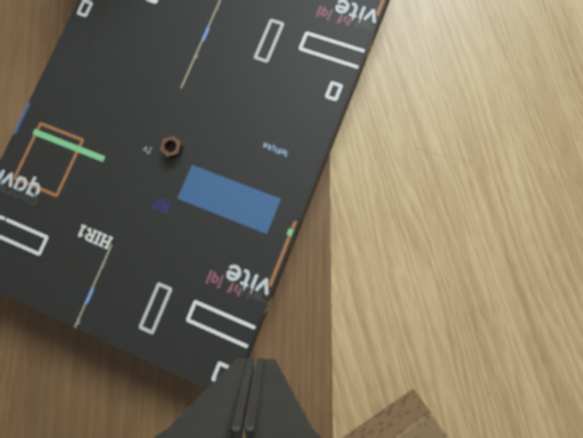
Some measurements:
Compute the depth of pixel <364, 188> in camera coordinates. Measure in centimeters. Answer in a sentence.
The estimated depth of pixel <364, 188> from the camera is 19.0 cm.
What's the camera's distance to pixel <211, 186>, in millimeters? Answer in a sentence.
In this image, the depth of pixel <211, 186> is roughly 170 mm.
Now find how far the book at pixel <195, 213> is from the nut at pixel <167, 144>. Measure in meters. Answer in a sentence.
A straight line from the nut at pixel <167, 144> to the book at pixel <195, 213> would be 0.040 m long.
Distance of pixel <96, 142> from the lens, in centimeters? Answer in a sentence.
Looking through the camera, pixel <96, 142> is about 17.8 cm away.
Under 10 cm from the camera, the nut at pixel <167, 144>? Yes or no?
No
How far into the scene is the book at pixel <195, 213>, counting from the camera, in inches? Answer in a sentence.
Relative to the camera, the book at pixel <195, 213> sits at a depth of 6.7 in.
